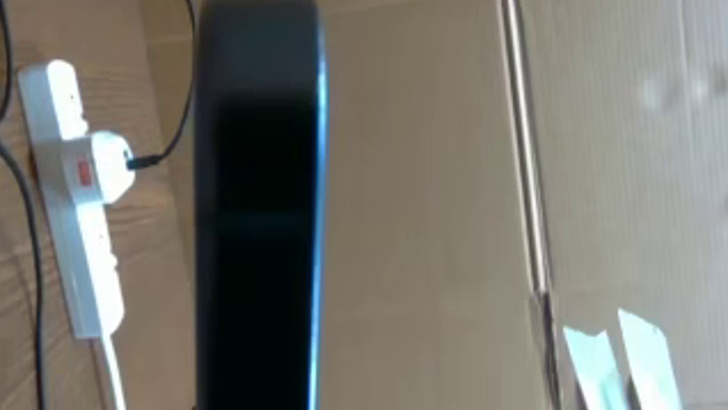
depth to the point at (12, 175) (mm)	469
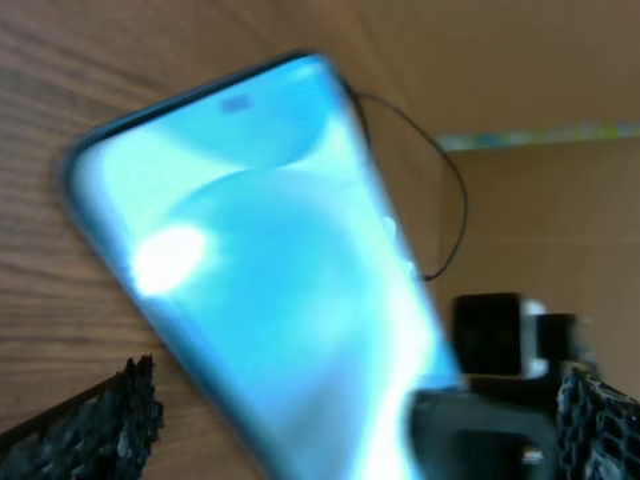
depth to the point at (430, 22) (mm)	572
